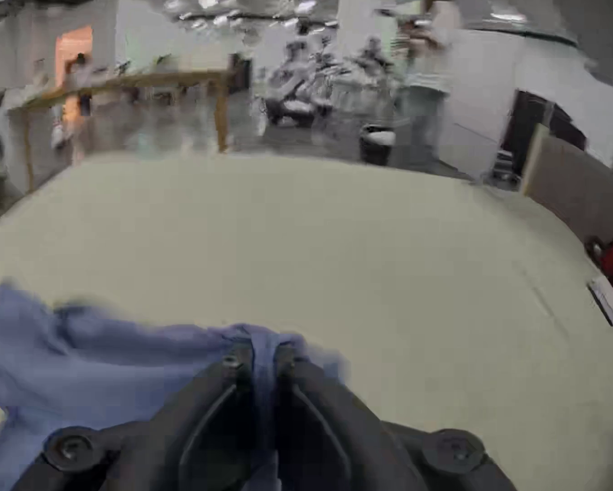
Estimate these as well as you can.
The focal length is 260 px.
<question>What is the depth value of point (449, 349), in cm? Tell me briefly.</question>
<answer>The camera is separated from point (449, 349) by 29.6 cm.</answer>
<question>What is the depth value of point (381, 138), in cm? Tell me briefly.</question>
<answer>The camera is separated from point (381, 138) by 221.1 cm.</answer>
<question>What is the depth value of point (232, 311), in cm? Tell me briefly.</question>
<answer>The camera is separated from point (232, 311) by 30.2 cm.</answer>
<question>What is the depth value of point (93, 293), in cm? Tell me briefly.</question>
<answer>The camera is separated from point (93, 293) by 27.0 cm.</answer>
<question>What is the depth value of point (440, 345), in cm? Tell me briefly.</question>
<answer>The camera is separated from point (440, 345) by 30.1 cm.</answer>
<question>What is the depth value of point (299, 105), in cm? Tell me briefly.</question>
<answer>The camera is separated from point (299, 105) by 315.5 cm.</answer>
